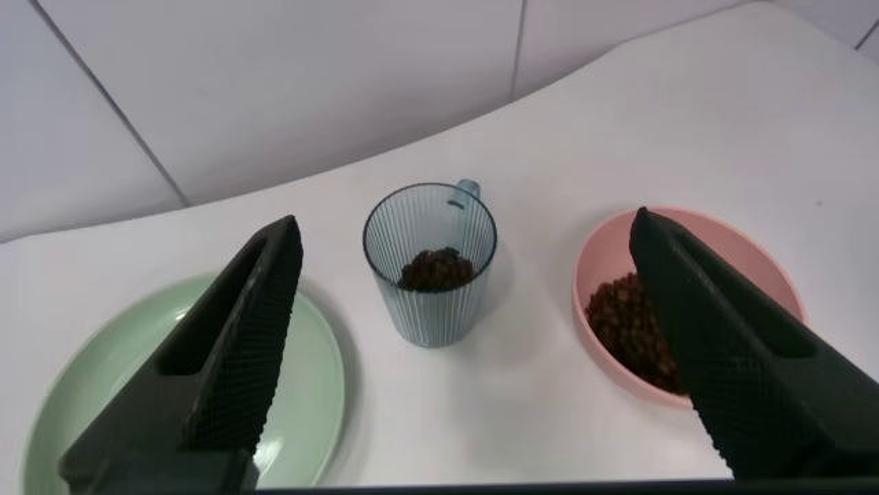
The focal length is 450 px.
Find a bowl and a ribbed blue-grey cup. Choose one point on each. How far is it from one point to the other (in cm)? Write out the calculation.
Bowl: pixel (606, 263), depth ≈ 34.1 cm
Ribbed blue-grey cup: pixel (431, 215), depth ≈ 32.2 cm
Gap in the image plane ≈ 13.9 cm
Depth gap = 34.1 − 32.2 = 1.9 cm
Straight-line distance = √(gap in the image plane² + depth gap²) = √(13.9² + 1.9²) = 14.0 cm
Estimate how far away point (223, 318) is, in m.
0.085
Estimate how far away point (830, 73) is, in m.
0.514
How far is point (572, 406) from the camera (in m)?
0.323
